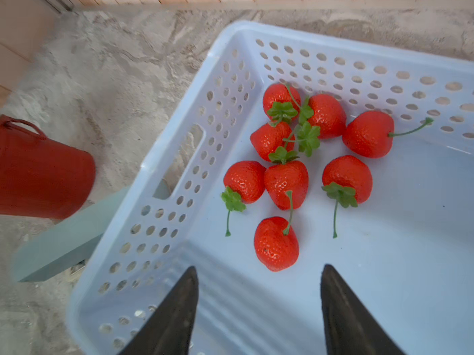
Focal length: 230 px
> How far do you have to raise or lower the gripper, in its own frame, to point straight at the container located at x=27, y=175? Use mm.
The up/down move of the end effector in its own frame that lines it up with the container located at x=27, y=175 is 38 mm down.
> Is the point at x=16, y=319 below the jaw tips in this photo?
Yes.
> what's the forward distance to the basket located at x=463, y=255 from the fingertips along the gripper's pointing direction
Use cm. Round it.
6 cm or so.
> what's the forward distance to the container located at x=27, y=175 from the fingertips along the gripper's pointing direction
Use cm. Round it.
14 cm or so.
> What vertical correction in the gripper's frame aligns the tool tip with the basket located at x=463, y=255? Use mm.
The TCP, moving up or down in gripper coordinates to center on the basket located at x=463, y=255, needs to go 53 mm down.
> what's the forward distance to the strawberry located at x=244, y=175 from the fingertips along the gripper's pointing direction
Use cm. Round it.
11 cm or so.
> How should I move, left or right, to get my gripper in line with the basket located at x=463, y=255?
Hmm, right.
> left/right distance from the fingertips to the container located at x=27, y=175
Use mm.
It comes to 247 mm to the left.
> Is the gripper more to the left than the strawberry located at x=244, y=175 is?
No
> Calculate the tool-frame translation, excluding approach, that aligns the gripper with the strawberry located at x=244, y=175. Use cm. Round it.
Move 2 cm to the left and 2 cm down.
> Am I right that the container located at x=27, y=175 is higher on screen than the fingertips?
Yes.
